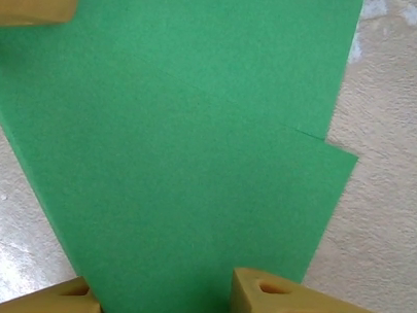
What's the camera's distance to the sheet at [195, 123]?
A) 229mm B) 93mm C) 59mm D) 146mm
B) 93mm
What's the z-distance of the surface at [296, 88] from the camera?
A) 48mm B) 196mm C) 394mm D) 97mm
D) 97mm
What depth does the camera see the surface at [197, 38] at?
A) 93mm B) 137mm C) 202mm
A) 93mm
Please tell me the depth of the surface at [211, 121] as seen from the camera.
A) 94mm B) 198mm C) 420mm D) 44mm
A) 94mm
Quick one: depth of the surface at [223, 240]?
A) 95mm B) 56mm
A) 95mm
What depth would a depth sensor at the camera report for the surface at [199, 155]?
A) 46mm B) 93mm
B) 93mm
